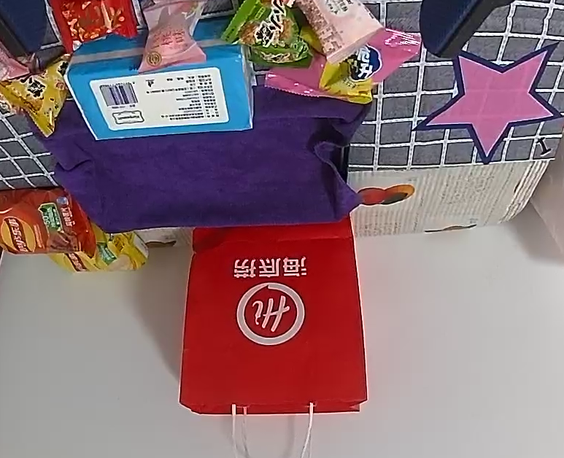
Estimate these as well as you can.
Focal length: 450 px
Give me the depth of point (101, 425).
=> 619 mm
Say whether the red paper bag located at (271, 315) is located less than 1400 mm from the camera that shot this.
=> Yes
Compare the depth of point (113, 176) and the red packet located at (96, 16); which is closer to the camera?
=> The red packet located at (96, 16)
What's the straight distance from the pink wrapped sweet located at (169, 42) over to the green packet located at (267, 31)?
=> 76 mm
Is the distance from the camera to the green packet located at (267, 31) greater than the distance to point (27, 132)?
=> No
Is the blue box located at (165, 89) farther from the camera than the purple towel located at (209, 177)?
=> No
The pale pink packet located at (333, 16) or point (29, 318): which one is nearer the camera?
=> The pale pink packet located at (333, 16)
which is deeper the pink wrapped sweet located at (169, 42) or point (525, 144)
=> Point (525, 144)
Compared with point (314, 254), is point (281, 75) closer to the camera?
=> Yes
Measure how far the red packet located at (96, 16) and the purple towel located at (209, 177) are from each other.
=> 266 mm
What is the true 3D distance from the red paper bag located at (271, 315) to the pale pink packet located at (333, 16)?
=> 363 mm
